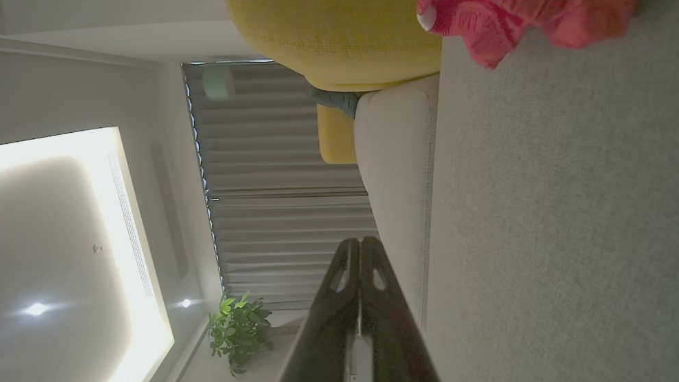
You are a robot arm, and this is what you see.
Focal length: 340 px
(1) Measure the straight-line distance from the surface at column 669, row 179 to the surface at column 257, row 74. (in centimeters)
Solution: ~394.2 cm
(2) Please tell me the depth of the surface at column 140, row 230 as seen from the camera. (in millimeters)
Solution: ~3122 mm
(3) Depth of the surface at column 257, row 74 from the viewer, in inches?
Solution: ~147.0 in
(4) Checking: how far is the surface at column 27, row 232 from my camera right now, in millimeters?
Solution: ~2039 mm
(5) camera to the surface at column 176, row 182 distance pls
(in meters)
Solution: ~4.009 m
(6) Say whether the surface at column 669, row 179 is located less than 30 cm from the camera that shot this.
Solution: Yep
